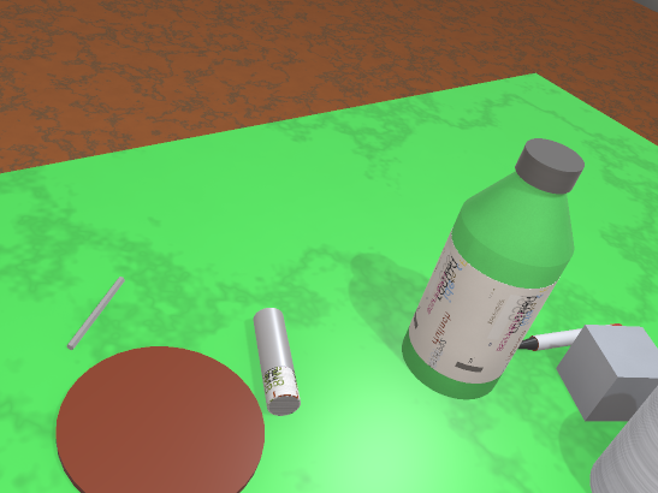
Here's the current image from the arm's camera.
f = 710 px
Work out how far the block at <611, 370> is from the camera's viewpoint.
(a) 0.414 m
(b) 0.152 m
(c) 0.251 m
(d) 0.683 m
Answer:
a
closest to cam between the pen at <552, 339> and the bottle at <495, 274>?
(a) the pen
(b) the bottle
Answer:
b
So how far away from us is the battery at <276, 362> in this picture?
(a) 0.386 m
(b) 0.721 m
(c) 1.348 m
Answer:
a
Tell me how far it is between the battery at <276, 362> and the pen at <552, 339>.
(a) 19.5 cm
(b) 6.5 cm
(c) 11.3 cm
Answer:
a
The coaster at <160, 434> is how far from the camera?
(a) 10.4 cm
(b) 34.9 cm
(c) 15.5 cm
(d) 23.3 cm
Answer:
b
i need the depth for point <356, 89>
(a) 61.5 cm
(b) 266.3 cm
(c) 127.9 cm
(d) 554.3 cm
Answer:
b
